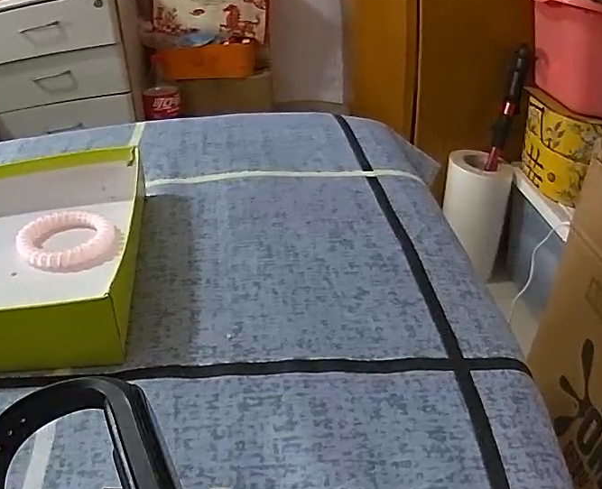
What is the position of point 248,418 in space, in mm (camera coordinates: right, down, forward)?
(-17, 58, 181)

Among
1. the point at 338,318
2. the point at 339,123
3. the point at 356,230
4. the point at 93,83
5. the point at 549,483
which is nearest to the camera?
the point at 549,483

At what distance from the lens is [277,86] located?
5.960ft

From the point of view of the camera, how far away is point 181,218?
0.299m

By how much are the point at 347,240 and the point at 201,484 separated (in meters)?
0.153

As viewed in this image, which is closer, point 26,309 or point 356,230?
point 26,309

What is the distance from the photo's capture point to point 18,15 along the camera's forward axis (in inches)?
45.64

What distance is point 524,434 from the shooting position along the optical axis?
0.180 m

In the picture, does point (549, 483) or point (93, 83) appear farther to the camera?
point (93, 83)

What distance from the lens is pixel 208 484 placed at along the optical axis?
0.157 metres

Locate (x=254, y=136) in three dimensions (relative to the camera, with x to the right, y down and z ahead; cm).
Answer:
(-3.1, -7.7, 39.4)

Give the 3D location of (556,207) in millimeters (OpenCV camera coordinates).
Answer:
(465, -86, 934)

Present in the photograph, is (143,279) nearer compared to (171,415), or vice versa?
(171,415)

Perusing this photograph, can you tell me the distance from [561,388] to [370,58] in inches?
37.10

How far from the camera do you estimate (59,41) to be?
3.993 feet

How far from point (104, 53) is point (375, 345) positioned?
1.267m

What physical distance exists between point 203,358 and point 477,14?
96.7 centimetres

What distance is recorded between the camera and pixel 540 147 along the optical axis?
3.156ft

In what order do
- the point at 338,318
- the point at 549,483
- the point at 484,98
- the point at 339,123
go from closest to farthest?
the point at 549,483
the point at 338,318
the point at 339,123
the point at 484,98

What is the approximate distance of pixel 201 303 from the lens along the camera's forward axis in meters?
0.234

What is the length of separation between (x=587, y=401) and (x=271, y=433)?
577mm

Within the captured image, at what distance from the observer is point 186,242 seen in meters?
0.277

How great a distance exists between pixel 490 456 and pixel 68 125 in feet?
4.592
